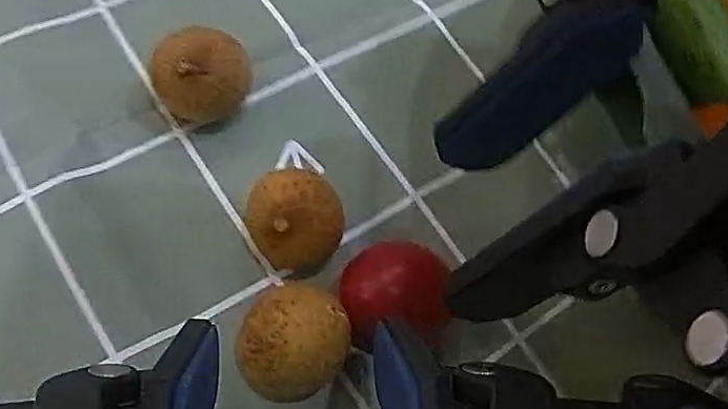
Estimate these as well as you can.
Query: Between the cucumber at <710, 58> and the yellow fruit at <295, 332>, how far is it? Reply in plain English.
Result: They're about 13.9 centimetres apart.
Query: How much jaw opening does the yellow fruit at <295, 332> require? Reply in plain English.
Result: Close to 2.5 centimetres.
Query: please estimate depth for the cucumber
Reply in plain English.
Result: Depth: 20.1 centimetres.
